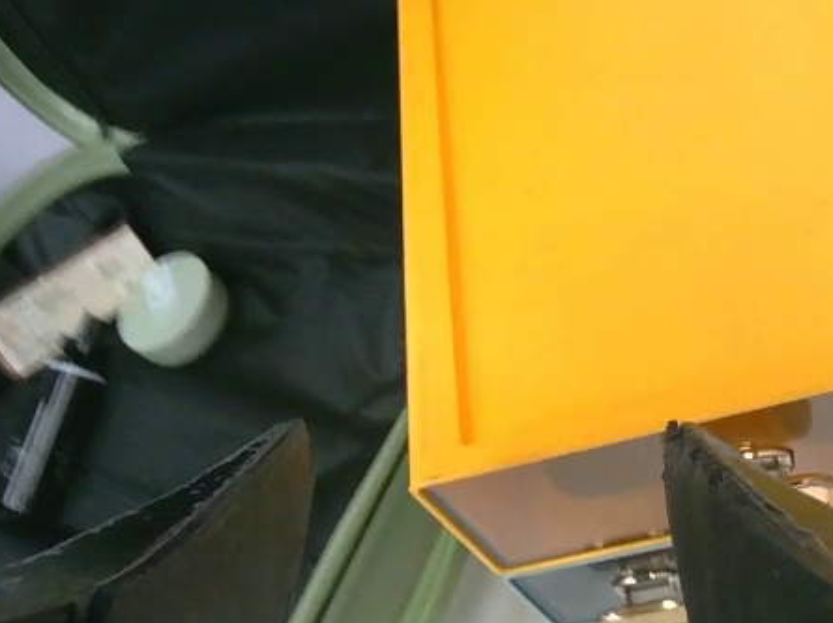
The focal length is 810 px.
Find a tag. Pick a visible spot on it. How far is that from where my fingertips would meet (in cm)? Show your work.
Where the fingertips would meet: pixel (485, 438), depth ≈ 15.0 cm
Tag: pixel (27, 326), depth ≈ 55.8 cm
Ahead = object depth − fingertip depth = 55.8 − 15.0 = 40.8 cm
Right of the fingertips ≈ -32.2 cm
Down from the fingertips ≈ -3.1 cm
Straight-line distance = √(ahead² + right² + down²) = √(40.8² + (-32.2)² + (-3.1)²) = 52.1 cm
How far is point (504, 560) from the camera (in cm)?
24.3
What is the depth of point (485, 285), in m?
0.23
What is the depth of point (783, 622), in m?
0.08
